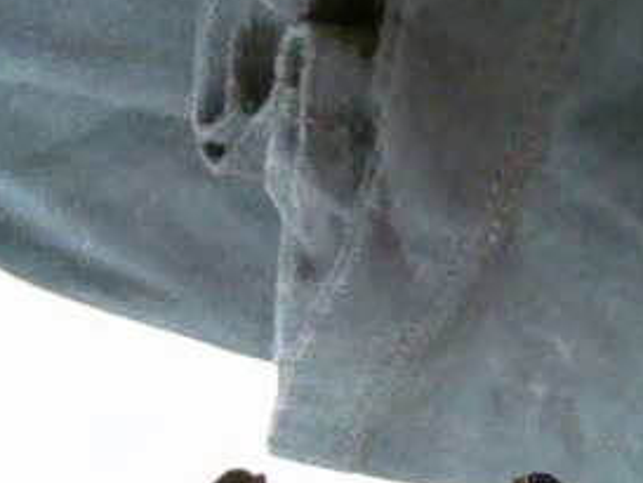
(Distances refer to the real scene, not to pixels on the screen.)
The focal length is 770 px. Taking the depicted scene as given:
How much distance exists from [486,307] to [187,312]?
6.8cm

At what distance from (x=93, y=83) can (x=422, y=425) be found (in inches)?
4.18

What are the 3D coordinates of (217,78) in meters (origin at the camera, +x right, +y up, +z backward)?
(-0.019, 0.030, -0.143)

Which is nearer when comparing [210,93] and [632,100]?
[632,100]

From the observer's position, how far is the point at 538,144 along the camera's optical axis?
132mm

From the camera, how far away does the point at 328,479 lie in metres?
0.220

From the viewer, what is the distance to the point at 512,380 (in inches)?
6.67

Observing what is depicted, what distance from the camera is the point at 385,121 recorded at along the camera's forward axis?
13.5 centimetres

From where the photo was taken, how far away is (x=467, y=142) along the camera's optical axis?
134 mm

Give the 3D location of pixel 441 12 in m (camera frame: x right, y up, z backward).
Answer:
(0.020, 0.037, -0.122)

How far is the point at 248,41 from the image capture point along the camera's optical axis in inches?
5.40

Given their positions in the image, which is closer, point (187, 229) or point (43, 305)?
point (187, 229)

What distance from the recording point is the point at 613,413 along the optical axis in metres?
0.167

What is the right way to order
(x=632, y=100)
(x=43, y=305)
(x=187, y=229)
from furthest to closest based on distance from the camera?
(x=43, y=305) > (x=187, y=229) > (x=632, y=100)

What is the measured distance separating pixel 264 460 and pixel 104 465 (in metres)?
0.060

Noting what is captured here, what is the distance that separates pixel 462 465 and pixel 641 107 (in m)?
0.104

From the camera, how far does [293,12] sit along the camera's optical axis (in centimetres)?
13.1

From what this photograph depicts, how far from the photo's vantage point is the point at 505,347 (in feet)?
0.538

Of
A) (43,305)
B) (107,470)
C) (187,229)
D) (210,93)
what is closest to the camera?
(210,93)

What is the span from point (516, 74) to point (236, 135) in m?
0.054

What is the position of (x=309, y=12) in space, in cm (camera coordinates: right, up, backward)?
(-0.2, 3.9, -13.0)

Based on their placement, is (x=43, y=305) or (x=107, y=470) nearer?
(x=43, y=305)

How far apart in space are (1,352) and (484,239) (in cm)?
15.4
